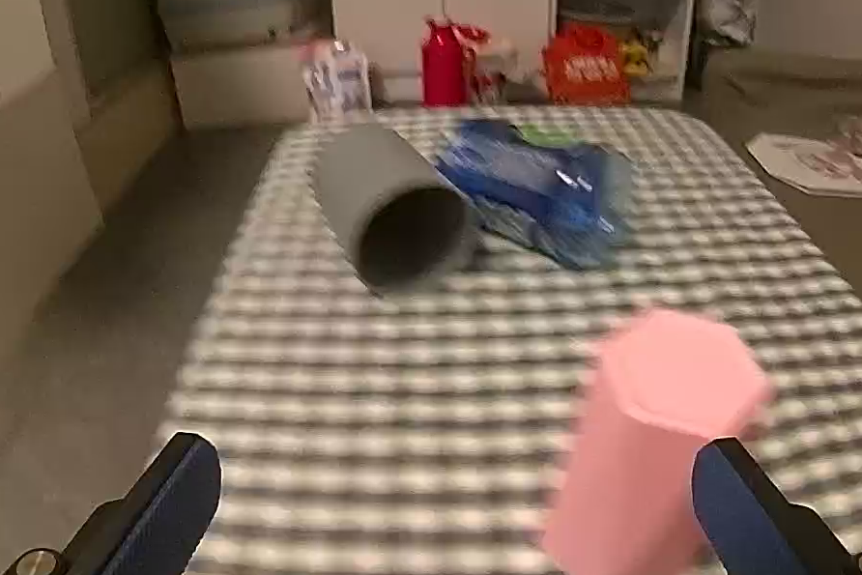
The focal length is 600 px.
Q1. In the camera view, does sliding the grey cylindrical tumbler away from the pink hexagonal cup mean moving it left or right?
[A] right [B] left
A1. B

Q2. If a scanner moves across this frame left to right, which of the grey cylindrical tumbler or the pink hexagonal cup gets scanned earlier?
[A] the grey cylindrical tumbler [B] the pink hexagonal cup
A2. A

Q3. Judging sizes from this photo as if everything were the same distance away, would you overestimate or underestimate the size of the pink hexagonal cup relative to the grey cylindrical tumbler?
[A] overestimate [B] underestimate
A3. A

